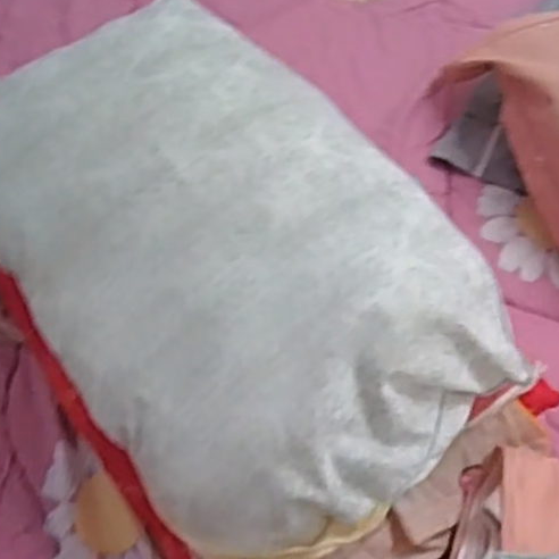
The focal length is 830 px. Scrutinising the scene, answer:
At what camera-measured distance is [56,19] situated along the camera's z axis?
1.151 m

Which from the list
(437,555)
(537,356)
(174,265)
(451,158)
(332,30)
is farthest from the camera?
(332,30)

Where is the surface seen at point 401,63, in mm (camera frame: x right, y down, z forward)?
(170, -301, 1135)

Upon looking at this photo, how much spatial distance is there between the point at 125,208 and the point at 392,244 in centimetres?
22.3

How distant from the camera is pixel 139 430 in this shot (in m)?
0.662

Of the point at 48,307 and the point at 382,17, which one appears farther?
the point at 382,17

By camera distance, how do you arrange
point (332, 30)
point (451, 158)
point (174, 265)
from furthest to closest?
point (332, 30) > point (451, 158) > point (174, 265)

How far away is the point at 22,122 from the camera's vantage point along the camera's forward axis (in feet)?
2.489

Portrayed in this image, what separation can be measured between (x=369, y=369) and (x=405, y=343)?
1.37 inches

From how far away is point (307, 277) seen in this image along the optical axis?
67.5 cm

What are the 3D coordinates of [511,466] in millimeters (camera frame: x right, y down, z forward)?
(213, 170, 788)

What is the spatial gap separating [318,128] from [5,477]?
0.457m

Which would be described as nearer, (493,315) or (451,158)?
(493,315)

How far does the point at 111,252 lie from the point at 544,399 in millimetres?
445

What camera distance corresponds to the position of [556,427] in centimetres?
86.4

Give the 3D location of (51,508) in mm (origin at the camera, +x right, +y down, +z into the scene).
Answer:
(-219, 219, 810)

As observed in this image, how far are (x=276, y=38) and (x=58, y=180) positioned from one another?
0.532m

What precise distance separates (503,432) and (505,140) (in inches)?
14.72

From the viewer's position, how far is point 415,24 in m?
1.182

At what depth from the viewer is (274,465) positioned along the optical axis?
0.650 meters

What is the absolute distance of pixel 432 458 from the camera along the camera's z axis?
27.53 inches

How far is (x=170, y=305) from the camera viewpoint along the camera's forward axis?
2.157ft

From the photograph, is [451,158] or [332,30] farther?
[332,30]
